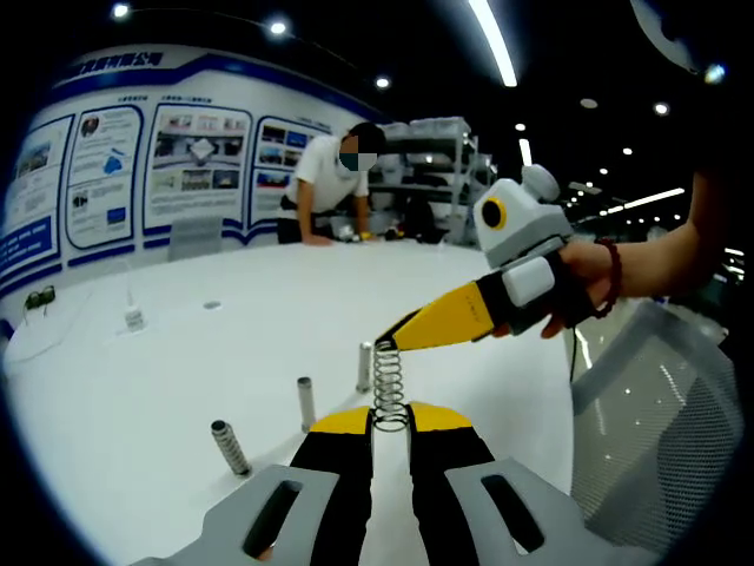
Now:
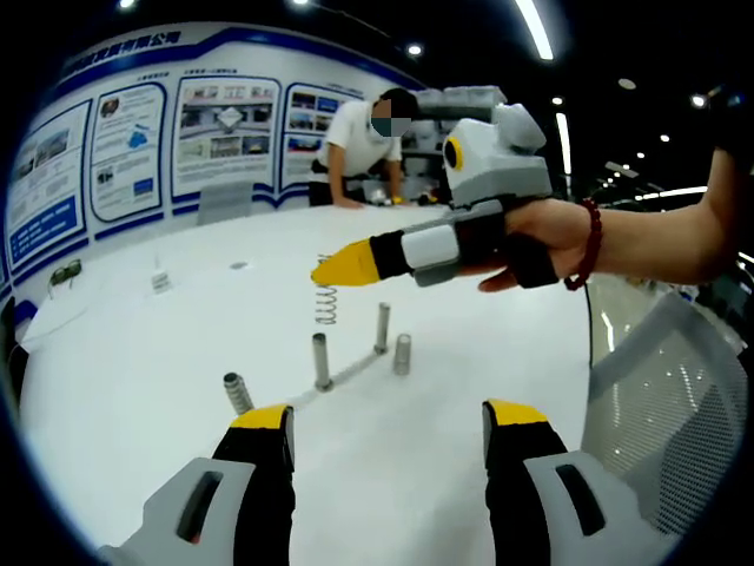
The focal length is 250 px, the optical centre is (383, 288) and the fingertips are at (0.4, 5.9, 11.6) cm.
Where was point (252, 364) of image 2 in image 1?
[234, 410]
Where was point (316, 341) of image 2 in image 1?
[301, 385]
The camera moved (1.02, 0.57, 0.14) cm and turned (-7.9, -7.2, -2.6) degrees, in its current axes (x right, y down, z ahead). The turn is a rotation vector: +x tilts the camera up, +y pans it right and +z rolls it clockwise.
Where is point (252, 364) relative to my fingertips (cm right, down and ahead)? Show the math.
Match in image 1: (234, 410)
Lens distortion: too large to triangulate
Depth by eye ≈ 22.6 cm
Right of the camera ≈ -13.6 cm
Down from the camera ≈ 7.9 cm
Offset = (right, down, depth) - fingertips = (-13.6, 7.9, 22.6) - (0.4, 5.9, 11.6) = (-14.0, 2.0, 11.0) cm
Between the fingers? no
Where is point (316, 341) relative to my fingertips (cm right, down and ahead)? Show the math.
Match in image 1: (301, 385)
Lens distortion: too large to triangulate
Depth by eye ≈ 18.9 cm
Right of the camera ≈ -5.3 cm
Down from the camera ≈ 4.1 cm
Offset = (right, down, depth) - fingertips = (-5.3, 4.1, 18.9) - (0.4, 5.9, 11.6) = (-5.7, -1.8, 7.3) cm
Between the fingers? no
